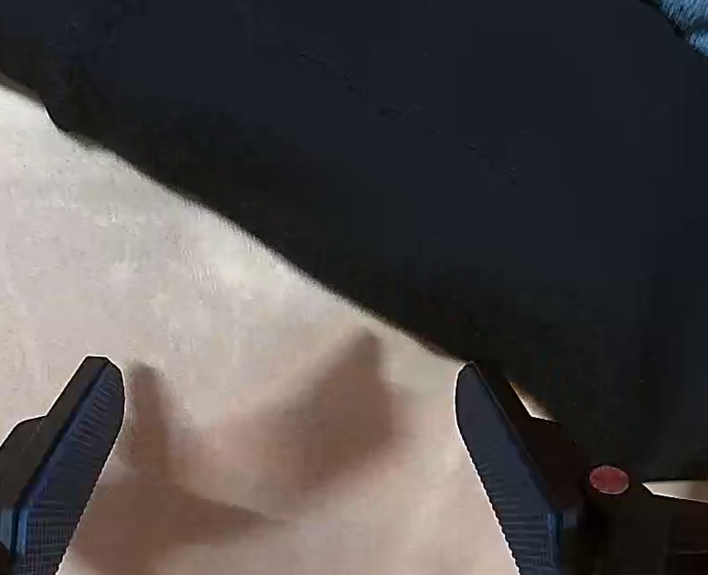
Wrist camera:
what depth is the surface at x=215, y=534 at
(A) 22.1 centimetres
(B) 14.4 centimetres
B
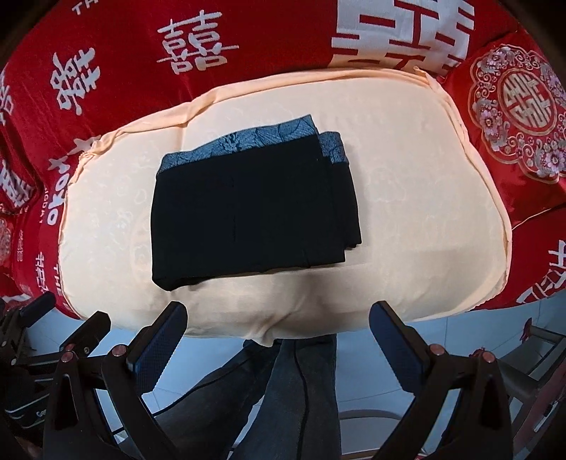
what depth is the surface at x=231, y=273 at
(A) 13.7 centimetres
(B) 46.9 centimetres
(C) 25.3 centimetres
C
